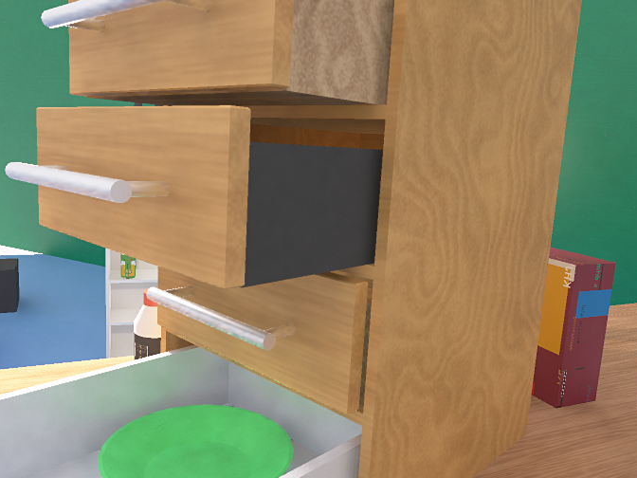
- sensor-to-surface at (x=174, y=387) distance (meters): 0.514
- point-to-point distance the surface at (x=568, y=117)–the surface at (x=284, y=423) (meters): 2.605
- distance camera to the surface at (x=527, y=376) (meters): 0.539
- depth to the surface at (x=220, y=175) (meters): 0.259
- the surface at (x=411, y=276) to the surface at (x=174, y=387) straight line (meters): 0.272
